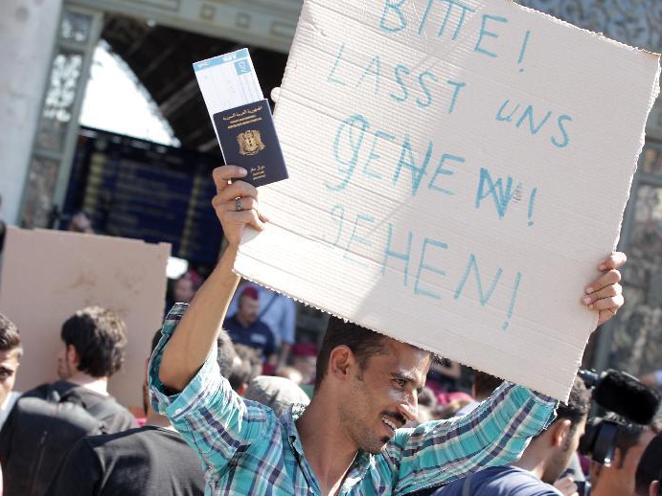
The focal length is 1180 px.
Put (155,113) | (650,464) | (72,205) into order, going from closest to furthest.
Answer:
(650,464), (72,205), (155,113)

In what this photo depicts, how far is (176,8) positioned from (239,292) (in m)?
2.57

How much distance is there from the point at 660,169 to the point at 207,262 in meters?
5.05

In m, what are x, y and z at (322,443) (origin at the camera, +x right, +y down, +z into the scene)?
(-0.02, 0.44, 2.67)

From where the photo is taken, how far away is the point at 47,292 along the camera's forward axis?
4.99m

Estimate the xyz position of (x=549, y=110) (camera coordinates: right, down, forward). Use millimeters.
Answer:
(480, -302, 2605)

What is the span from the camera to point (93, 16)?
9958mm

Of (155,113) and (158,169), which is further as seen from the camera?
(155,113)

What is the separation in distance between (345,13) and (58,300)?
2.80m

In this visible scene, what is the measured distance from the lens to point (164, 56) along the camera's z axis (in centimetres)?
1499

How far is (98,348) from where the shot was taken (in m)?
4.40

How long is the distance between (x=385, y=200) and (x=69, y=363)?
2354 millimetres

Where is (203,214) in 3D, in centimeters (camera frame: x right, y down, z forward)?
(-142, -37, 1310)

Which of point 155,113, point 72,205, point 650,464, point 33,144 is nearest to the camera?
point 650,464

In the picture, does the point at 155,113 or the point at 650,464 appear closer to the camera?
the point at 650,464

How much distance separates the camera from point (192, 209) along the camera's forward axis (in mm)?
13072

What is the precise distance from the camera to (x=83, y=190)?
12.8 m

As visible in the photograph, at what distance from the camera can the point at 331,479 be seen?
2654mm

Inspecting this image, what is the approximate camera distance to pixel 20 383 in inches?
189

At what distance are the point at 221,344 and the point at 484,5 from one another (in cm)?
178

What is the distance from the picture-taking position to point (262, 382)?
4.13m

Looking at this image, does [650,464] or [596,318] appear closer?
[596,318]

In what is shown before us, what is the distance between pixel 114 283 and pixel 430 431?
2518 mm
